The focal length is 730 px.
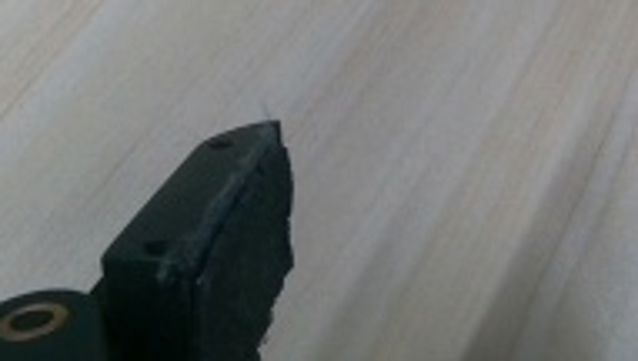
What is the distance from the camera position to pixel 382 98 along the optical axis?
145 mm

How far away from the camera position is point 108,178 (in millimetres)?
145

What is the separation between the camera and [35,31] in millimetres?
157

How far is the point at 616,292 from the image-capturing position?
0.129 meters

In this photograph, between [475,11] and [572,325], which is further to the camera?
[475,11]

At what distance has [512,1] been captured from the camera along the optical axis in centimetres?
15.0

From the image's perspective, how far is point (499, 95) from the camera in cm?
14.3

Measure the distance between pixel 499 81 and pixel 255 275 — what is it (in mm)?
80

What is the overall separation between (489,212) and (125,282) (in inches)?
3.28

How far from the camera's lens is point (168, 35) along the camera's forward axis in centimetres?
15.4

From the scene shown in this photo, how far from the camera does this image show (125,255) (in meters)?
0.069

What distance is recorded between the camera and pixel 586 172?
0.137 m

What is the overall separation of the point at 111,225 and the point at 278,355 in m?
0.039

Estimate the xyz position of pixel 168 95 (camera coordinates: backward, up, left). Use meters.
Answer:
(-0.150, 0.017, 0.029)

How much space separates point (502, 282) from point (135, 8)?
0.307ft

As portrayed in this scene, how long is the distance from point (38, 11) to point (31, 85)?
1.7cm

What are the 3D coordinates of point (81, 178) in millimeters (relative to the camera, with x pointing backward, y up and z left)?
(-145, 1, 43)

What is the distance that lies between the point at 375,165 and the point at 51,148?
0.062 m

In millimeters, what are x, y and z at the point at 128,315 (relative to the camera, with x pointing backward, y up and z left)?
(-70, -12, 17)
